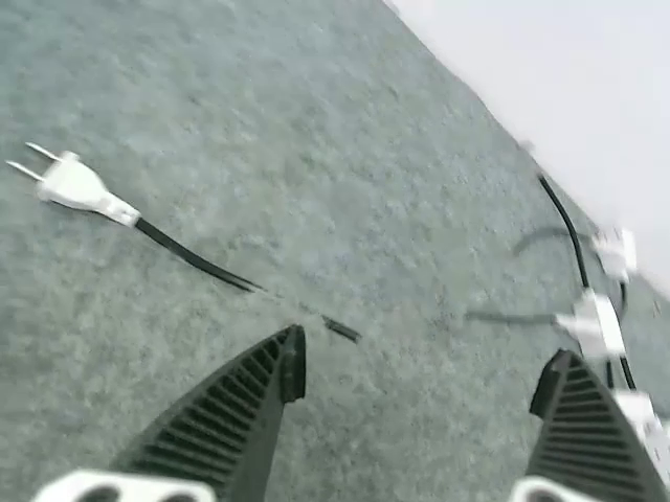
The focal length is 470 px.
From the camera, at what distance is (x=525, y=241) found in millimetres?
415

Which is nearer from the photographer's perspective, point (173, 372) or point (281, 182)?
point (173, 372)

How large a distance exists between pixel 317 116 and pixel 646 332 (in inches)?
15.84

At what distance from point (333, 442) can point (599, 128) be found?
385mm

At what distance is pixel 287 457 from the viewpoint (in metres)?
0.227

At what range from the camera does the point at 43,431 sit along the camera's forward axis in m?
0.178

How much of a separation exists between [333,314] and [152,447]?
189mm

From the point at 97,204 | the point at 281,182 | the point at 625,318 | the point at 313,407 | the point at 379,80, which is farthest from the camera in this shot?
the point at 625,318

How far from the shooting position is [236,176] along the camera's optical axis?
266 mm

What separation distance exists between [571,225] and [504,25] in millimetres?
201

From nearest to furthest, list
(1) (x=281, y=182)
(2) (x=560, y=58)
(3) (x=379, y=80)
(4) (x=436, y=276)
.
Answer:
(1) (x=281, y=182) → (4) (x=436, y=276) → (3) (x=379, y=80) → (2) (x=560, y=58)

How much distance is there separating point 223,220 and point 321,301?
7.0 cm

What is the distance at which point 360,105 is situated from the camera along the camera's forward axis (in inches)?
13.87

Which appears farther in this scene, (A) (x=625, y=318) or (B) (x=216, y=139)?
(A) (x=625, y=318)

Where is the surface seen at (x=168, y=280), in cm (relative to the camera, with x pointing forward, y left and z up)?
(22.3, 8.4, -1.4)

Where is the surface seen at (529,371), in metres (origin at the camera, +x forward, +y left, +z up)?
(0.353, -0.137, -0.090)

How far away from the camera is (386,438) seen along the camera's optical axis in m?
0.261

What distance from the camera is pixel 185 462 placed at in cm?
8.1

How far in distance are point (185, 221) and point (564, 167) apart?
1.315 ft

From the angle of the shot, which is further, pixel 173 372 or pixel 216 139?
pixel 216 139

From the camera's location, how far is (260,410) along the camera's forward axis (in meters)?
0.096

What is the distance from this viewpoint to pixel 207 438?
3.39 inches

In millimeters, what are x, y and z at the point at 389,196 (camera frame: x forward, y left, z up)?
(334, -32, 39)
